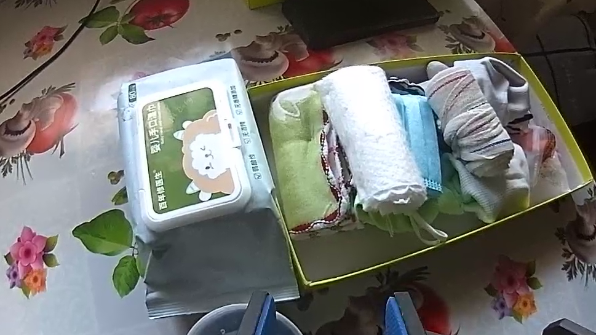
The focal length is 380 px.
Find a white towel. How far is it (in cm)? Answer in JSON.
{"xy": [389, 184], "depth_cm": 21.0}
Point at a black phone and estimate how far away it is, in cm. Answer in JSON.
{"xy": [328, 18], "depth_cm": 34.2}
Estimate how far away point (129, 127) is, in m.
0.22
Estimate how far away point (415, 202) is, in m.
0.22
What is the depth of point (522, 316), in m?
0.27
